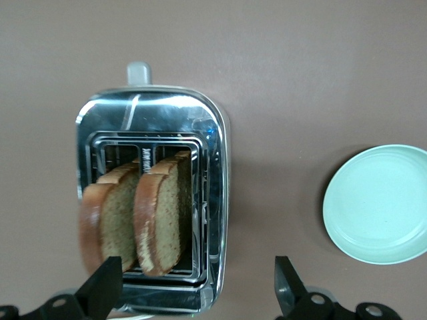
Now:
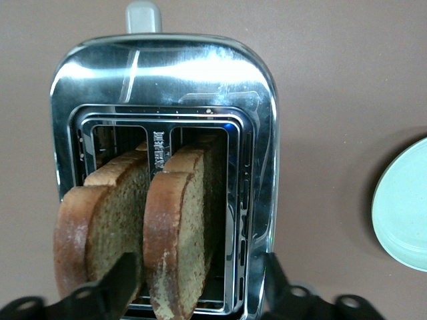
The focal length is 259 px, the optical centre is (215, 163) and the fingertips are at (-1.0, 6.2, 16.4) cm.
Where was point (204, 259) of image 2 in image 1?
[179, 240]
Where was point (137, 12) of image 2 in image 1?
[134, 68]
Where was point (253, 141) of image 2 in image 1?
[207, 155]
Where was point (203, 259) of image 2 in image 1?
[178, 239]
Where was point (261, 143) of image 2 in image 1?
[212, 155]
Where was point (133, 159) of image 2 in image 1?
[130, 167]
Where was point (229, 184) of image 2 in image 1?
[193, 183]
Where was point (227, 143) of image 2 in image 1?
[191, 156]
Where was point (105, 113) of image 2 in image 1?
[111, 136]
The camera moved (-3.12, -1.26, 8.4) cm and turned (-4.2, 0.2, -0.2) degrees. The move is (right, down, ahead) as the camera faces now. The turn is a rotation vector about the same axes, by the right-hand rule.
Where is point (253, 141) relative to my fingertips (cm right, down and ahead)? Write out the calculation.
Match in image 1: (207, 155)
Lens distortion: small
Corrected for the turn = (207, 155) rotated by (4.2, -0.2, 0.2) degrees = (206, 136)
Shift in x = 206 − 253 = -47 px
Pixels from centre = 206 − 215 = -9 px
Depth = (focal length × move right − pixels from centre × move ahead) / shift = (259 × (-3.12) − (-9) × 8.4) / (-47) = (-808.08 − (-75.6)) / (-47) = -732.48 / (-47) = 15.6 cm
Right of the camera = (x − centre x) × depth / focal length = (253 − 215) × 15.6 / 259 = 2.3 cm
Down from the camera = (y − centre y) × depth / focal length = (141 − 163) × 15.6 / 259 = -1.3 cm
Offset = (right, down, depth) − fingertips = (2.3, -1.3, 15.6) − (-1.0, 6.2, 16.4) = (3.3, -7.5, -0.8) cm
Would the fingertips close on that exact spot? no
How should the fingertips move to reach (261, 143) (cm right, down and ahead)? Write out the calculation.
Match in image 1: (212, 155)
Lens distortion: small
Corrected for the turn = (212, 155) rotated by (4.2, -0.2, 0.2) degrees = (211, 136)
Shift in x = 211 − 261 = -50 px
Pixels from centre = 211 − 215 = -4 px
Depth = (focal length × move right − pixels from centre × move ahead) / shift = (259 × (-3.12) − (-4) × 8.4) / (-50) = (-808.08 − (-33.6)) / (-50) = -774.48 / (-50) = 15.5 cm
Right of the camera = (x − centre x) × depth / focal length = (261 − 215) × 15.5 / 259 = 2.8 cm
Down from the camera = (y − centre y) × depth / focal length = (143 − 163) × 15.5 / 259 = -1.2 cm
Offset = (right, down, depth) − fingertips = (2.8, -1.2, 15.5) − (-1.0, 6.2, 16.4) = (3.8, -7.4, -0.9) cm
Would the fingertips close on that exact spot? no
